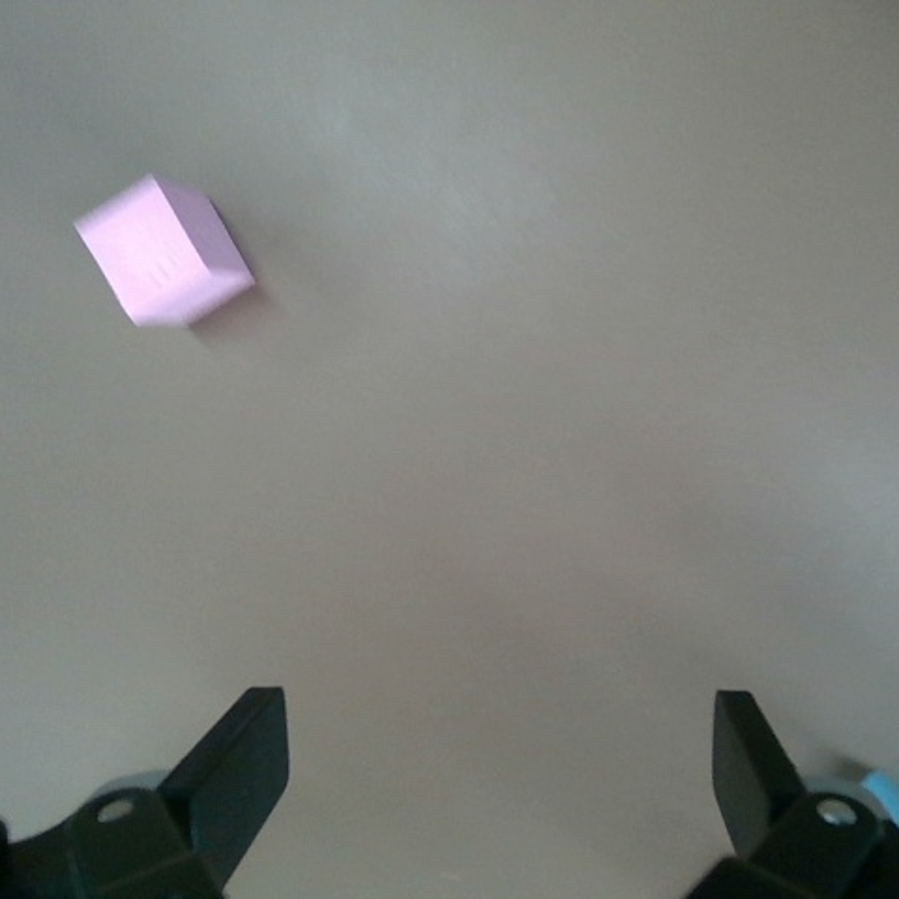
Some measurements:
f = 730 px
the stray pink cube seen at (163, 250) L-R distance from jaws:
Left: 22.1 cm.
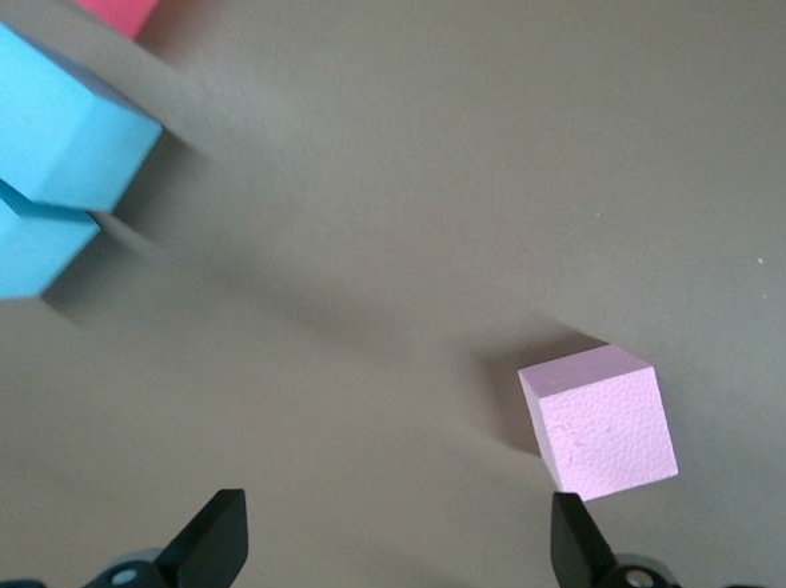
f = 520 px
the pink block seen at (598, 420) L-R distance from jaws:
Right: 9.3 cm.
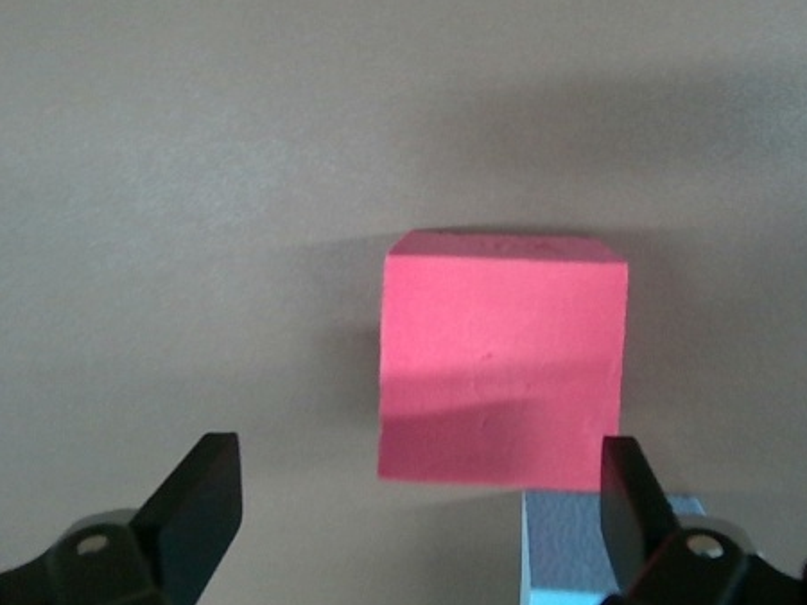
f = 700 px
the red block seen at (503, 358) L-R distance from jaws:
Right: 2.0 cm.
